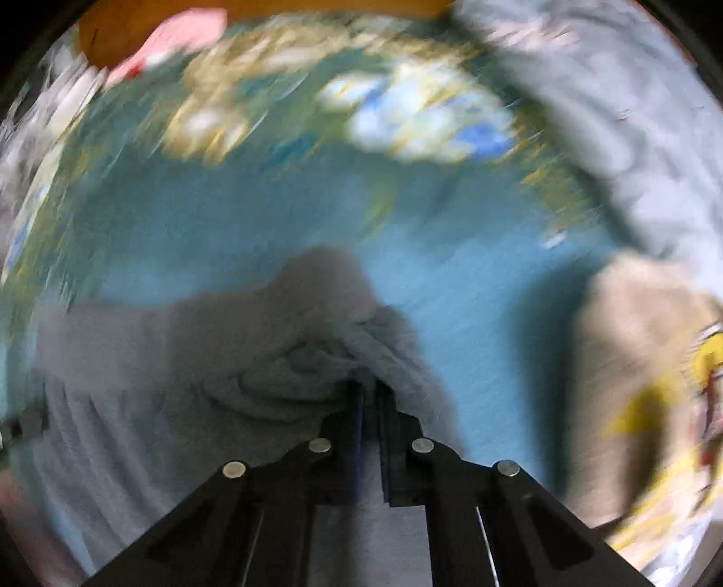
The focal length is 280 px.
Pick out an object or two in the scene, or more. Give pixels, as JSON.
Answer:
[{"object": "beige garment", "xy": [642, 389]}]

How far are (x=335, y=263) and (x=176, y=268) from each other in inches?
4.18

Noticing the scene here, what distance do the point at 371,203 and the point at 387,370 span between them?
0.118 m

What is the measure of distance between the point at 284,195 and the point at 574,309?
24.4 centimetres

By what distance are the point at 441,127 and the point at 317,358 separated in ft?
0.793

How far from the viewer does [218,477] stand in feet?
0.189

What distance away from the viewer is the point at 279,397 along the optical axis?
124mm

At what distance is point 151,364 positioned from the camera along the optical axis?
0.121 meters

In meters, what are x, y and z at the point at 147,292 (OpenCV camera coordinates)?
(-0.144, -0.016, 0.141)

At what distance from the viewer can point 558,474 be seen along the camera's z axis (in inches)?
5.93

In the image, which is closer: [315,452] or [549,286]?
[315,452]

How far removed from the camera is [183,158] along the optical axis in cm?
17.1

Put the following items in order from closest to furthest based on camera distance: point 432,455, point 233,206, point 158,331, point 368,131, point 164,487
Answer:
point 432,455
point 164,487
point 158,331
point 233,206
point 368,131

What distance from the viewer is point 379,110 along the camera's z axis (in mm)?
213

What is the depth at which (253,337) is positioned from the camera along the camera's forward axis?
0.138m

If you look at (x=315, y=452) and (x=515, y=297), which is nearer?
(x=315, y=452)

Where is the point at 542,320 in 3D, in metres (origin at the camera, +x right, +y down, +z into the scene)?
(0.133, 0.003, 0.180)

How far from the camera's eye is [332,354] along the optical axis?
0.128m
